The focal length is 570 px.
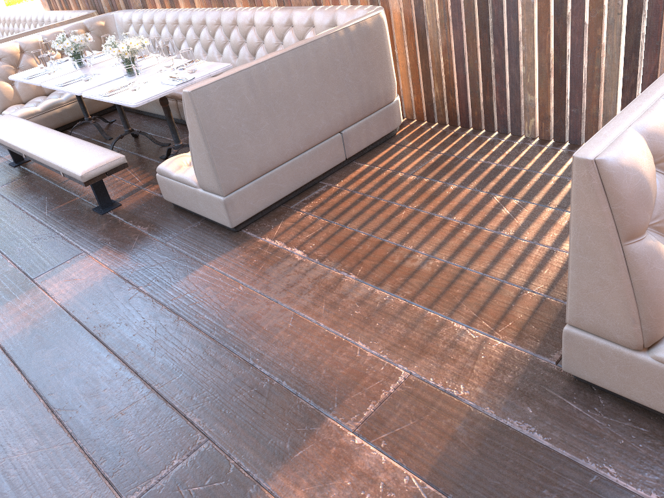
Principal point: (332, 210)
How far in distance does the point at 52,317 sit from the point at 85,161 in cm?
113

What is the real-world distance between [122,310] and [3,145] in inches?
102

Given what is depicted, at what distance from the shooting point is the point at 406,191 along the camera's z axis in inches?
131

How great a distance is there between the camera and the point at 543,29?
3.25m

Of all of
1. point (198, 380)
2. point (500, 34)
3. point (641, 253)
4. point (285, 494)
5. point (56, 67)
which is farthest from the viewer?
point (56, 67)

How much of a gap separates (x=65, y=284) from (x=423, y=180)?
210 cm

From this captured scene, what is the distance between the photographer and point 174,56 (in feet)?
12.9

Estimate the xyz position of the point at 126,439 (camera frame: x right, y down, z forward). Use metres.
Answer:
(-0.75, 0.84, 2.09)

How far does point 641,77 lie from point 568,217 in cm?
93

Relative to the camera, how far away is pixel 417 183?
3399mm

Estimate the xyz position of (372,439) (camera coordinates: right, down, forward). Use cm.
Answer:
(13, 76, 189)

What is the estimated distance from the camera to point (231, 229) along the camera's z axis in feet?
10.8

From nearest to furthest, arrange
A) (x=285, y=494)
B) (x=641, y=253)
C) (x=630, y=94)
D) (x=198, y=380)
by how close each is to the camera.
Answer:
(x=641, y=253)
(x=285, y=494)
(x=198, y=380)
(x=630, y=94)

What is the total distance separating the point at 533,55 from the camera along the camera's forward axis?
337 centimetres

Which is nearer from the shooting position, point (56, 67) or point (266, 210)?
point (266, 210)

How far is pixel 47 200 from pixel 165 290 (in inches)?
74.7

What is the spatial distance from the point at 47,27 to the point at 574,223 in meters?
6.56

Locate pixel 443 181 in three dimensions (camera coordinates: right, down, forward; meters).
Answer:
(0.65, -0.17, 3.36)

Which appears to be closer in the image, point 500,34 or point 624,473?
point 624,473

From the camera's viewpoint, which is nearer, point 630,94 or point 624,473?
point 624,473

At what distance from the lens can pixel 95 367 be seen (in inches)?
97.5

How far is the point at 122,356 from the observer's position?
2.51 m

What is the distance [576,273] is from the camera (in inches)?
67.5
